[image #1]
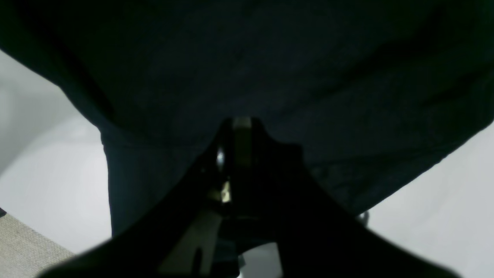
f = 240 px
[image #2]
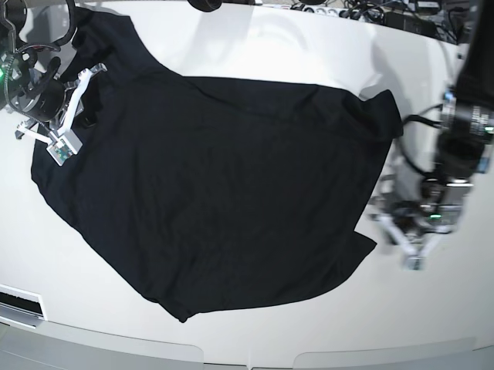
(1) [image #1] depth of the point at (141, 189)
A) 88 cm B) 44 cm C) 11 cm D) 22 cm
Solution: D) 22 cm
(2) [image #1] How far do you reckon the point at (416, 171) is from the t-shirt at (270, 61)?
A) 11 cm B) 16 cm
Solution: B) 16 cm
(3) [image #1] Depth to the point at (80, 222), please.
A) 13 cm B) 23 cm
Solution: B) 23 cm
